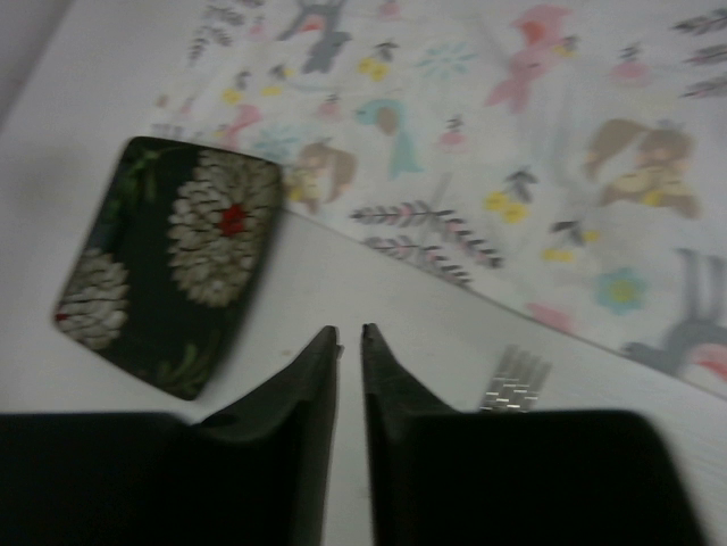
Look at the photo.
- camera-nearest of the fork tines at [518, 381] and the surface at [30, 305]: The fork tines at [518, 381].
- the surface at [700, 378] observed depth: 227 mm.
- depth to the surface at [586, 361]: 250 mm.
- distant one of the surface at [132, 21], the surface at [290, 67]: The surface at [132, 21].
- farther object (the surface at [307, 123] | the surface at [686, 333]): The surface at [307, 123].
- Distance (the surface at [290, 67], the fork tines at [518, 381]): 316 mm.
